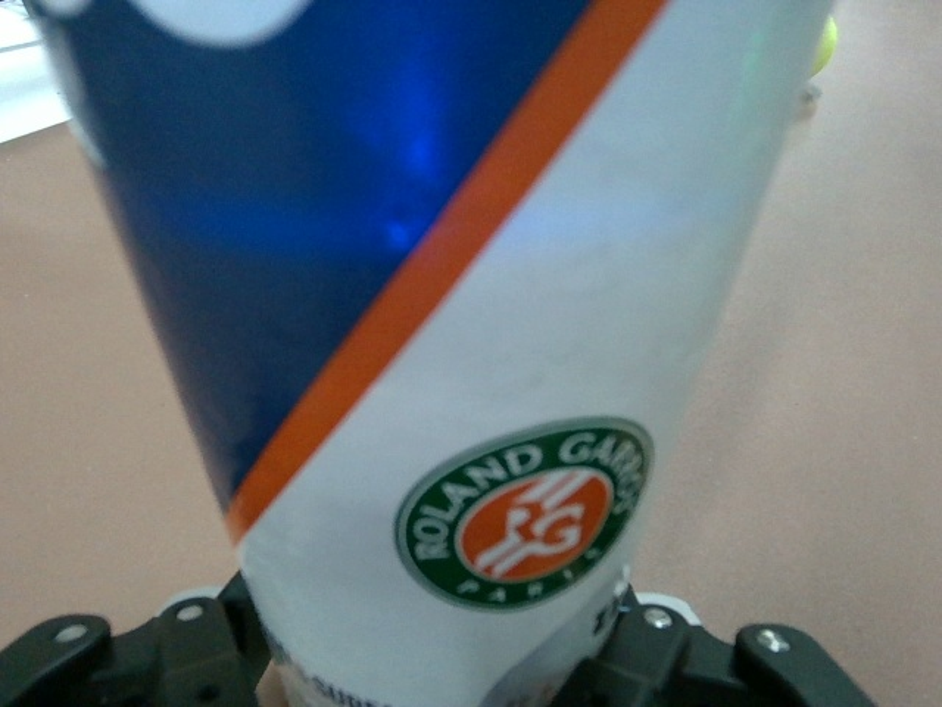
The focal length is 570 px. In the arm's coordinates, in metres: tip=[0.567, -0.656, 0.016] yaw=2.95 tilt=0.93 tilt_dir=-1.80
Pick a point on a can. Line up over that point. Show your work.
Can: at (433, 236)
Where the gripper would land: (440, 600)
Offset right in the image ≈ 0.003 m
Offset up in the image ≈ -0.030 m, after correcting for the viewing angle (in raw pixels, the point is above the landing spot)
Image right, in the arm's axes = (cos(yaw), sin(yaw)) = (cos(2.95), sin(2.95)) = (-0.982, 0.190)
Image up, in the arm's axes = (-sin(yaw), cos(yaw)) = (-0.190, -0.982)
Move = offset right · image right + offset up · image up = 0.003 · (-0.982, 0.190) + (-0.030) · (-0.190, -0.982) = (0.003, 0.030) m
Goal = tip + move = (0.567, -0.656) + (0.003, 0.030) = (0.570, -0.626) m
Length of the move = √(0.003² + 0.030²) = 0.030 m
Lined up before moving (within 0.02 m)? 0.030 ≥ 0.02, so no
